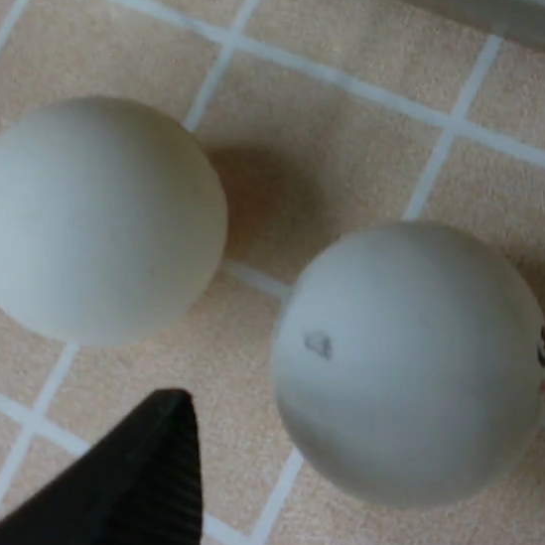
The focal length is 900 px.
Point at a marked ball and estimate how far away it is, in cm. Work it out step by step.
Pixel: (411, 359)
Endpoints: (382, 225), (440, 505)
Span in pixels = sqrt((440 - 382)**2 + (505 - 225)**2) = 286 px
Physical span ~ 3.8 cm
Distance from the camera = focal length * physical span / span in pixels = 900 * 3.8 / 286 = 12.0 cm
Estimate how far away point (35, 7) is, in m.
0.187
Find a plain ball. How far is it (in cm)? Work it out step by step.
Pixel: (93, 219)
Endpoints: (35, 112), (154, 330)
Span in pixels = sqrt((154 - 35)**2 + (330 - 112)**2) = 248 px
Physical span ~ 3.8 cm
Distance from the camera = focal length * physical span / span in pixels = 900 * 3.8 / 248 = 13.8 cm
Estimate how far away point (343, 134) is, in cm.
16.4
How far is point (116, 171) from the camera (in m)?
0.133
